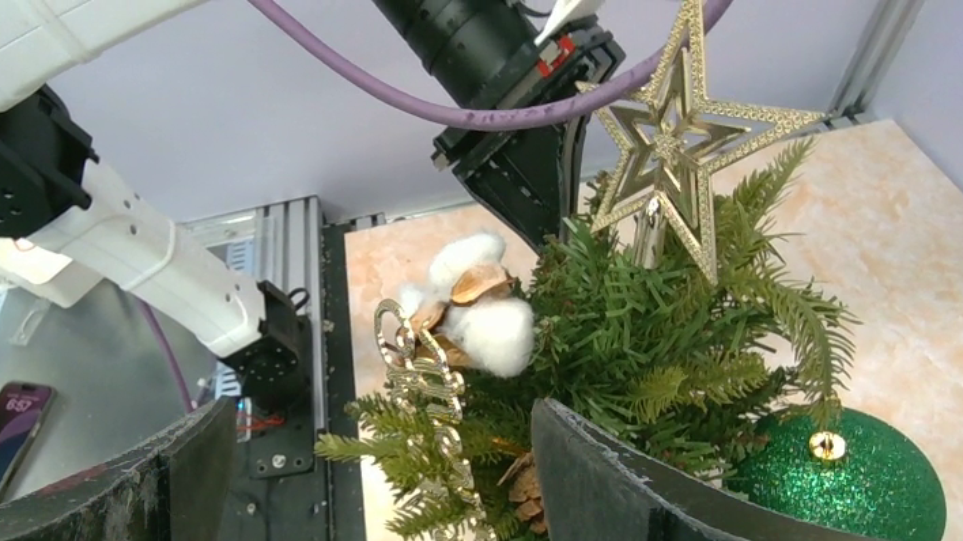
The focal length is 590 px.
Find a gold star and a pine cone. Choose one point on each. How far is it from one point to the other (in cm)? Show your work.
Gold star: at (693, 146), depth ≈ 18.3 cm
Pine cone: at (524, 495), depth ≈ 23.9 cm
Difference in the image plane ≈ 13.2 cm
Depth difference = 23.9 - 18.3 = 5.6 cm
Total distance = sqrt(difference in the image plane^2 + depth difference^2) = sqrt(13.2^2 + 5.6^2) = 14.3 cm
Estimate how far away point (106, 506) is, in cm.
8.2
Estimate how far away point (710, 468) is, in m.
0.24
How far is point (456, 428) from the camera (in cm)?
24.1
